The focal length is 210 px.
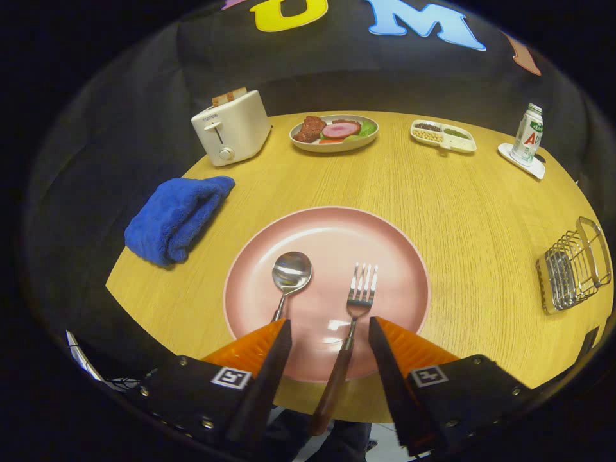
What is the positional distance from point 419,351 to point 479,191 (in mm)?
313

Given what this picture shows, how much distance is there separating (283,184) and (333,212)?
14.8cm

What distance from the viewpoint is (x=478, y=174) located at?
27.5 cm

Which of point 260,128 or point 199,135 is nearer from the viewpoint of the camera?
point 199,135

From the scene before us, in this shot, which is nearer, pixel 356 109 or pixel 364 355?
pixel 364 355

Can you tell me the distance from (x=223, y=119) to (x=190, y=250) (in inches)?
11.44

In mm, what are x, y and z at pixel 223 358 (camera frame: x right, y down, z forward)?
(-46, 73, 83)

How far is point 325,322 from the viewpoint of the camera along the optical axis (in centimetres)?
18.5

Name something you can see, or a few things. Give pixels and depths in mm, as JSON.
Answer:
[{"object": "spoon", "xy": [289, 276], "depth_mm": 219}, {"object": "wooden table", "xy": [462, 192], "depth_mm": 259}, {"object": "plate", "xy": [366, 237], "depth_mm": 230}, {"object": "small divided tray", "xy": [443, 136], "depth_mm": 359}, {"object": "white toaster", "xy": [230, 128], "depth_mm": 359}, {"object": "folded blue towel", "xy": [176, 217], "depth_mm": 263}]

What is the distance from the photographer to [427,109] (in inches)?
18.76

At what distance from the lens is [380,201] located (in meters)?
0.282

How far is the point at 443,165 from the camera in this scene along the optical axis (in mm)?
307

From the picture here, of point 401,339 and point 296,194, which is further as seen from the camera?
point 296,194

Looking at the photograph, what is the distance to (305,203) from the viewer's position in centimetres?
31.2

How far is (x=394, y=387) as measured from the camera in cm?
6.1

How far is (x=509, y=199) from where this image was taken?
22.4cm

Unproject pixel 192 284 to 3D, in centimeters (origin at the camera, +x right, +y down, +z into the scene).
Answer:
(-16.7, 8.4, 26.0)

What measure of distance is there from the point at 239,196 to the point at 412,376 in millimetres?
373
